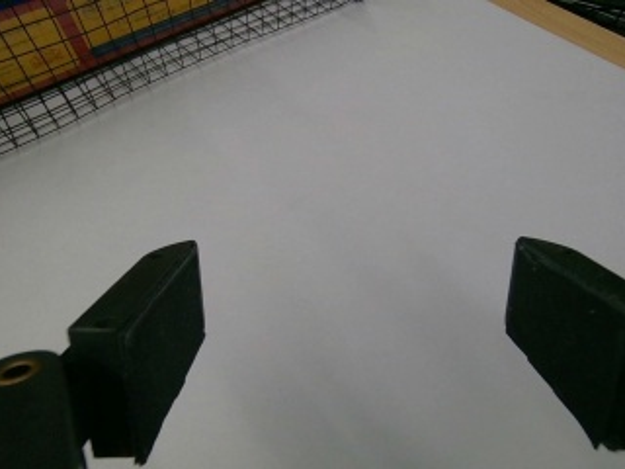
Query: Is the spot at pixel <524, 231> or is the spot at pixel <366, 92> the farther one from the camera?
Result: spot at pixel <366, 92>
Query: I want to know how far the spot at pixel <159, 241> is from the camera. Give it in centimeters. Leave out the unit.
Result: 22.5
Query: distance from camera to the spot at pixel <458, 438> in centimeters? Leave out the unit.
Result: 16.9
